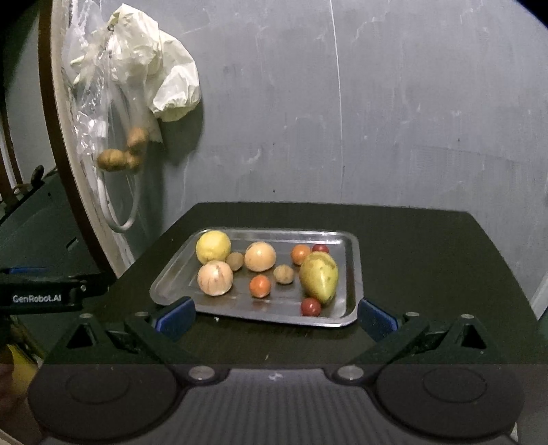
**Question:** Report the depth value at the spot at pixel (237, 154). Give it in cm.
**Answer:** 54.3 cm.

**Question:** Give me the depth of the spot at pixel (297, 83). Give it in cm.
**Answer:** 42.7 cm.

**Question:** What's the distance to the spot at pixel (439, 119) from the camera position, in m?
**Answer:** 0.394 m.

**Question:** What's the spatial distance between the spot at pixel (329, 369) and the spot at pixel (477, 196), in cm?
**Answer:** 62.6 cm.

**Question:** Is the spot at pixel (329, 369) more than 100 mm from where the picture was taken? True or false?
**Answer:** False.

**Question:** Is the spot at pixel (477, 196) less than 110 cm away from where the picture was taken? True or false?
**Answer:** True.

